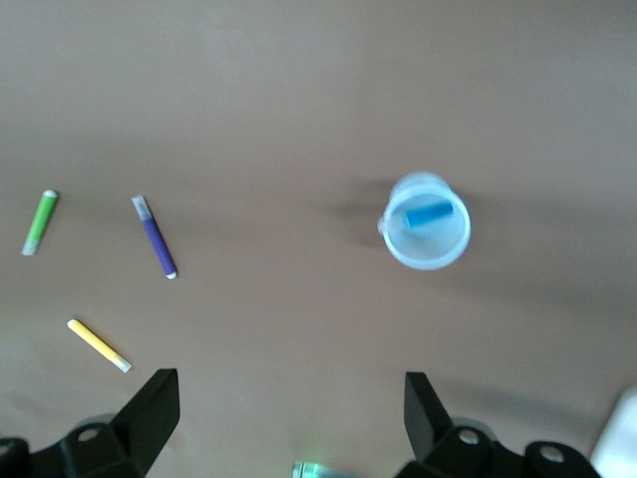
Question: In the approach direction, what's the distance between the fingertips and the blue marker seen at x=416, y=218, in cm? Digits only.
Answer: 27.7

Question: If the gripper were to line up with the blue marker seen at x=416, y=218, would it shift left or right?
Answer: right

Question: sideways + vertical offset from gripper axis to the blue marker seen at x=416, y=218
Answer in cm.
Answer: 12.1 right / 5.3 up

